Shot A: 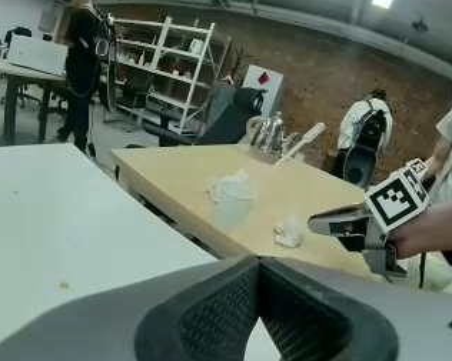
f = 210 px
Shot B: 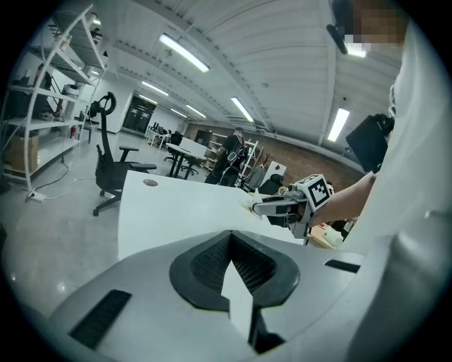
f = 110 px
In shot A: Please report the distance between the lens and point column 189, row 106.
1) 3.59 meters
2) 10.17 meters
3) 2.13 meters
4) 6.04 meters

1) 3.59 meters

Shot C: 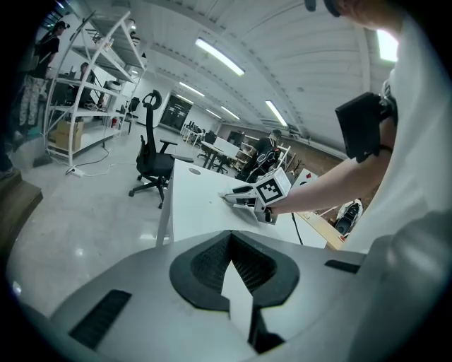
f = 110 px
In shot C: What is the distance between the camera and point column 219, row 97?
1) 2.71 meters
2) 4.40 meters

2) 4.40 meters

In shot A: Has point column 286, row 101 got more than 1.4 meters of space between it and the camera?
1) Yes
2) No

1) Yes

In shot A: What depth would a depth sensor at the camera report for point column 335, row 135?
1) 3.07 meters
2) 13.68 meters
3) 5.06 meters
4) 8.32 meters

1) 3.07 meters

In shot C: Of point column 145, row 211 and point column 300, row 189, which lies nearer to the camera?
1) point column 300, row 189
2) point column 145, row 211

1) point column 300, row 189

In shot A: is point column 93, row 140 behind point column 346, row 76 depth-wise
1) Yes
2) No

2) No

